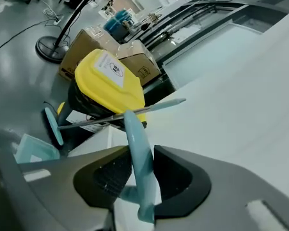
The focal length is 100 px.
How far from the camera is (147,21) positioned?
189.7cm

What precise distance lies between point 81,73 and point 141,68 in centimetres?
57.6

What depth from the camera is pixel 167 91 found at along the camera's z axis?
3.994 ft

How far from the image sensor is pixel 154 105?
0.32 meters

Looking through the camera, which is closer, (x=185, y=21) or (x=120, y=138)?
(x=120, y=138)

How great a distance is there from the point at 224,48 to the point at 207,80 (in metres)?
0.82

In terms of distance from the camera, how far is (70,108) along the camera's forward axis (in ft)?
1.17

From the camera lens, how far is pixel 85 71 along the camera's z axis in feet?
0.91

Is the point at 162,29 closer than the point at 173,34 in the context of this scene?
No

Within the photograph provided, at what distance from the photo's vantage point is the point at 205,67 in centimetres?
76.4

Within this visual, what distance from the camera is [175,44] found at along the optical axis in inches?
44.96

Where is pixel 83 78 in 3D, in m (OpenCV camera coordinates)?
(-0.200, -0.117, 0.271)

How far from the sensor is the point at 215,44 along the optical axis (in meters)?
0.75

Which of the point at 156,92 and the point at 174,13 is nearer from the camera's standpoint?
the point at 156,92

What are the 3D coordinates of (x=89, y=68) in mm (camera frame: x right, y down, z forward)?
(-195, -160, 287)

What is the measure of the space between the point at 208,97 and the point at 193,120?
0.11 m

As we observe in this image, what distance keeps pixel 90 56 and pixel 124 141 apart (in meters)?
0.40
